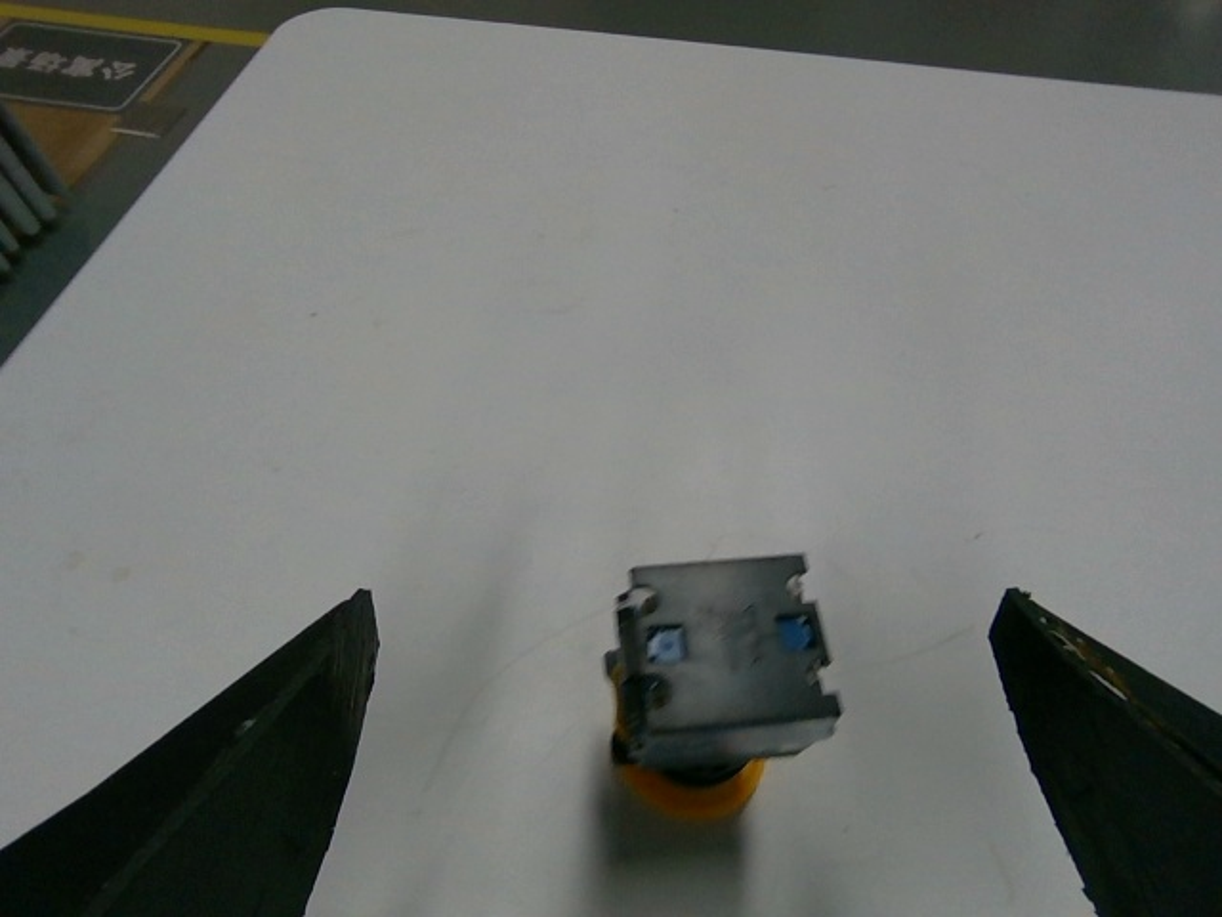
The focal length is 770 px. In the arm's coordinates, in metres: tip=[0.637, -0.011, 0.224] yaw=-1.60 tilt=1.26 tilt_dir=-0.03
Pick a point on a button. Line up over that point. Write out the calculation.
Button: pixel (726, 677)
Where the gripper would land: (677, 669)
Error right in the image ≈ 0.007 m
Error up in the image ≈ -0.002 m
Image right, in the arm's axes = (cos(yaw), sin(yaw)) = (cos(-1.60), sin(-1.60)) = (-0.029, -1.000)
Image up, in the arm's axes = (-sin(yaw), cos(yaw)) = (1.000, -0.029)
Move = error right × image right + error up × image up = 0.007 × (-0.029, -1.000) + (-0.002) × (1.000, -0.029) = (-0.002, -0.007) m
New position = tip + move = (0.637, -0.011) + (-0.002, -0.007) = (0.635, -0.018) m
Distance to move = √((-0.002)² + (-0.007)²) = 0.007 m
Lined up to begin with (within 0.02 m)? 0.007 < 0.02, so yes
